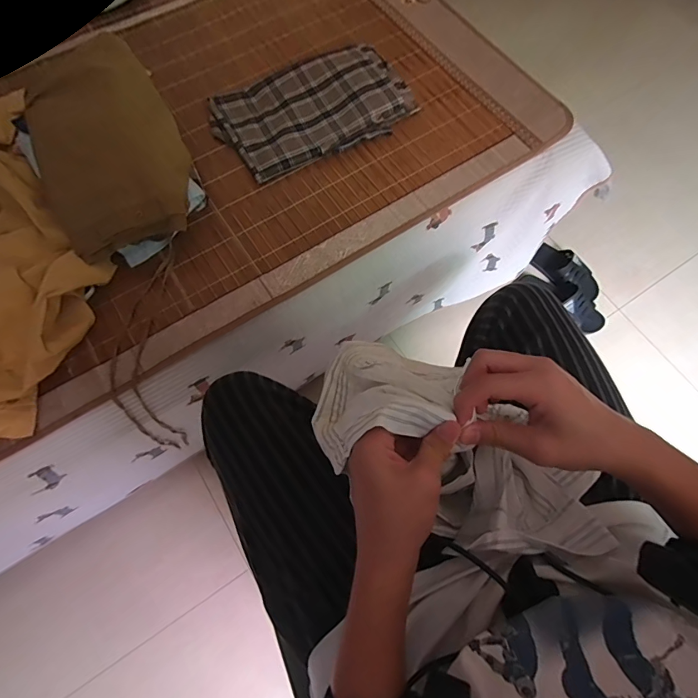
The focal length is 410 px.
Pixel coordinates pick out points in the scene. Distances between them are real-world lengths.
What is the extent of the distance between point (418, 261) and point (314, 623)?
0.60 meters

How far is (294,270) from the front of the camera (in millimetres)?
659

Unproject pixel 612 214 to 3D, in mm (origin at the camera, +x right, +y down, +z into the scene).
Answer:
(837, -428, 1293)

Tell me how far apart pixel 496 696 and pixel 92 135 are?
782 millimetres

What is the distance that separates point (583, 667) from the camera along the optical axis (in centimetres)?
29.8

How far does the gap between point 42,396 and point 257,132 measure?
1.830 feet

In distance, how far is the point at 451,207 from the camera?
2.353ft

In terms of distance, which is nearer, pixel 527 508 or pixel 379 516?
pixel 379 516

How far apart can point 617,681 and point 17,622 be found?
1.19m

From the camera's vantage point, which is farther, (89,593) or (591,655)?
(89,593)

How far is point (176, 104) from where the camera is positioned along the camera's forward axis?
30.16 inches

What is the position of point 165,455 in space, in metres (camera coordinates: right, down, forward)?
(-0.365, 0.210, 0.806)

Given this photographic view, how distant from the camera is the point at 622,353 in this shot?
116.7 centimetres

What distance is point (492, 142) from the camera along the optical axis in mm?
743

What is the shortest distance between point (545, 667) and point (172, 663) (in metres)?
0.91

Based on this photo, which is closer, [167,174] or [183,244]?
[167,174]

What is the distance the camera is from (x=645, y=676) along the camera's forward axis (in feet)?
0.94

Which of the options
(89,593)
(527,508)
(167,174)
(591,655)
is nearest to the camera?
(591,655)

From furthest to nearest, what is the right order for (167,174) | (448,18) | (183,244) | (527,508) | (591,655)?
1. (448,18)
2. (183,244)
3. (167,174)
4. (527,508)
5. (591,655)

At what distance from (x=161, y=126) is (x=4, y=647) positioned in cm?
114.3

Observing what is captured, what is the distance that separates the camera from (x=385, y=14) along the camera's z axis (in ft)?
2.79

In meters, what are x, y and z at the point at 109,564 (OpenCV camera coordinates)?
(-0.572, 0.516, 0.973)

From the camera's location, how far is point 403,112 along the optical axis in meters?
0.76
